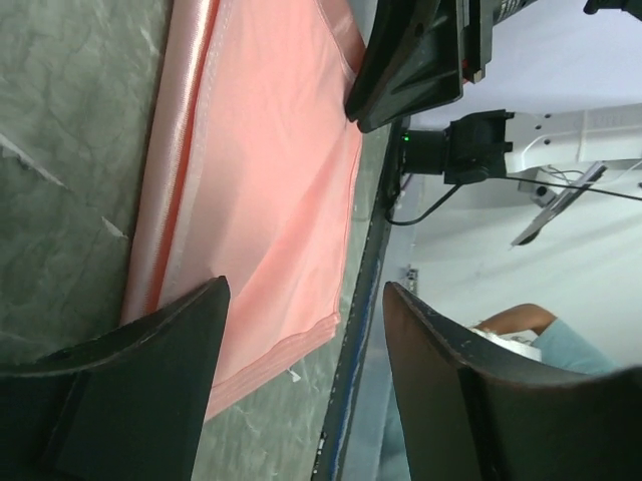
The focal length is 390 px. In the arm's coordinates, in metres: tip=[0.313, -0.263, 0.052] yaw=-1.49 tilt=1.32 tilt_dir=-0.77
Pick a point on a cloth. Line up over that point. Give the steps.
Cloth: at (255, 145)
Where the gripper would land: (211, 278)
Offset right in the picture ≈ 0.033 m
Offset up in the picture ≈ 0.056 m
Picture right, in the arm's axes = (cos(yaw), sin(yaw)) = (cos(-1.49), sin(-1.49)) = (0.081, -0.997)
Picture up, in the arm's axes = (-sin(yaw), cos(yaw)) = (0.997, 0.081)
Move = offset right × picture right + offset up × picture up = 0.033 × (0.081, -0.997) + 0.056 × (0.997, 0.081) = (0.059, -0.028) m
New position = tip + move = (0.313, -0.263) + (0.059, -0.028) = (0.372, -0.291) m
Distance to move = √(0.059² + (-0.028)²) = 0.065 m
Lined up before moving (within 0.02 m)? 0.065 ≥ 0.02, so no
